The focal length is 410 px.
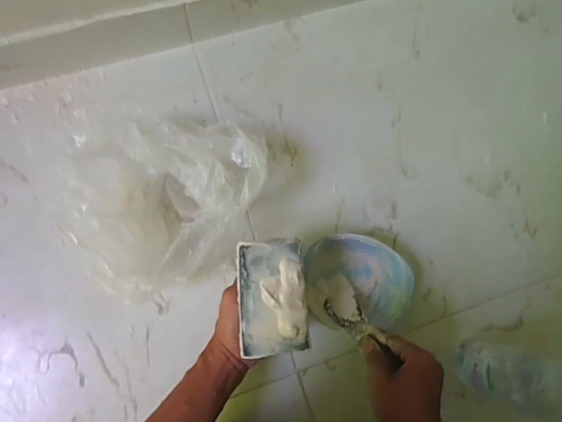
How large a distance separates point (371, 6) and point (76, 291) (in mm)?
579

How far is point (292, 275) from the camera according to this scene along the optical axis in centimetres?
44.3

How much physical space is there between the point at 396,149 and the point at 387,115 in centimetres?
5.4

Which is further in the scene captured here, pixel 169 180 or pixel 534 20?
pixel 534 20

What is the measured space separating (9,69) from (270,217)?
0.386 m

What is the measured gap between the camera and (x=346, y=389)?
1.810ft

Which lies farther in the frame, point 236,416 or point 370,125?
point 370,125

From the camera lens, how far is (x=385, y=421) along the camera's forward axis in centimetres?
42.2

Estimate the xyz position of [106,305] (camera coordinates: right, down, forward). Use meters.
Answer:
(-0.225, 0.121, 0.528)

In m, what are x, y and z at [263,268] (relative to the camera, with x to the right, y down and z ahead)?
(-0.019, 0.062, 0.443)

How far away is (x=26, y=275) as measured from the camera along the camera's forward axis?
532 mm

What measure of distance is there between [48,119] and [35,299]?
23.9cm

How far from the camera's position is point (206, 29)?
567 mm

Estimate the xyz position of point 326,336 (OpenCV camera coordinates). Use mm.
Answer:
(62, 171, 557)

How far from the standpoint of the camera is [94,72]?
0.573 m

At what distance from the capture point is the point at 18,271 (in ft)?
1.745

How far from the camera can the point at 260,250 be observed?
44.0 cm

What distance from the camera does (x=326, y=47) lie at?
24.06 inches

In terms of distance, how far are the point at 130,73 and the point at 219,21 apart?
14.3cm

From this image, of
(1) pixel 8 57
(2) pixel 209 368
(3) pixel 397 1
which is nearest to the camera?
(2) pixel 209 368

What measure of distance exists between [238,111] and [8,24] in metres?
0.285

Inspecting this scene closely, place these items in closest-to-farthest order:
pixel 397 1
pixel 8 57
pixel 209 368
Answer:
pixel 209 368 < pixel 8 57 < pixel 397 1
